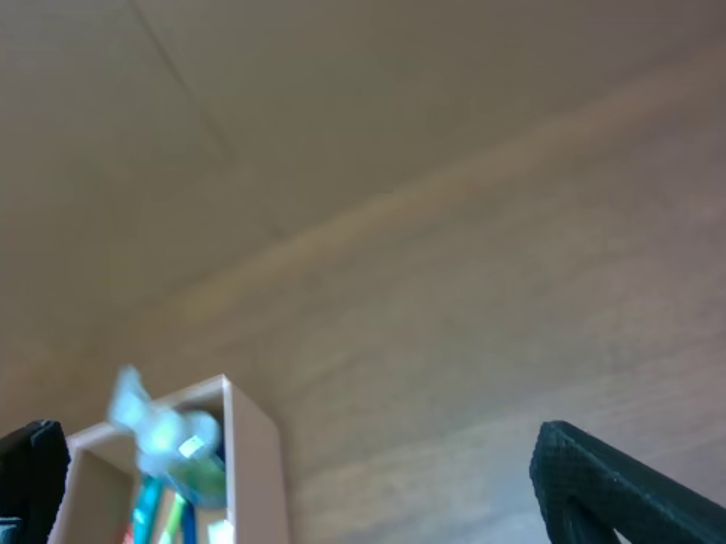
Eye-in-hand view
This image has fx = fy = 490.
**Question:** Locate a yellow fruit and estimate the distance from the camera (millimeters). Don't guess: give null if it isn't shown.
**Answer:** null

